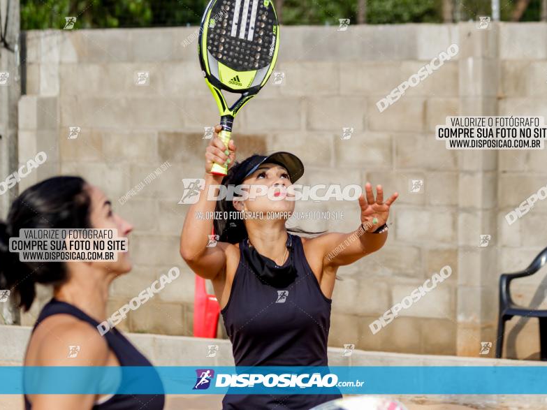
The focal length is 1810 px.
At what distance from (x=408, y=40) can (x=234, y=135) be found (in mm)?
1767

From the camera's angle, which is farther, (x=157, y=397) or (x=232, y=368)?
(x=232, y=368)

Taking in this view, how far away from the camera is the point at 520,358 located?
13.9 m

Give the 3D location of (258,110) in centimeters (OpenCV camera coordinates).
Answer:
(-12, -78, 1480)

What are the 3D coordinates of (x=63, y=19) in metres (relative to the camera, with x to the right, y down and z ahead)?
(-2.51, -2.21, 21.68)

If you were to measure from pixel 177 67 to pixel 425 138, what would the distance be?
2.46m

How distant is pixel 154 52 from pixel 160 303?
2142 millimetres

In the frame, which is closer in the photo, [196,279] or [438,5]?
[196,279]

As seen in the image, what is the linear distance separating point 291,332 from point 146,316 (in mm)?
7852

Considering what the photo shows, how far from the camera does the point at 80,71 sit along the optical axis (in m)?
15.8

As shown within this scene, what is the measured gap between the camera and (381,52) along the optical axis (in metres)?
14.3

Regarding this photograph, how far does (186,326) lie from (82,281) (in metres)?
9.71

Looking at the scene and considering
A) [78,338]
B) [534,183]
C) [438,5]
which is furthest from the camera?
[438,5]

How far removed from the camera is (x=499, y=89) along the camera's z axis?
45.6 ft

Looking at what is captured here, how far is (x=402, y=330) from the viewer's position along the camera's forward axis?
14.2 meters

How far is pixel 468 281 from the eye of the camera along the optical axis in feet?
45.3

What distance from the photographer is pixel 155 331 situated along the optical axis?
15549 mm

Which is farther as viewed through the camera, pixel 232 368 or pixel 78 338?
pixel 232 368

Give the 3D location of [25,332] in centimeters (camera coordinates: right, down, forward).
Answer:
(-211, 108, 1544)

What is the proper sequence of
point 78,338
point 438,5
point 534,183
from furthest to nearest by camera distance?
point 438,5 > point 534,183 > point 78,338

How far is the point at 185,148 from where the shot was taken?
15.2m

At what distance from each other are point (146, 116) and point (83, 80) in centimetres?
76

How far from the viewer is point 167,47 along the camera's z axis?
15.4 metres
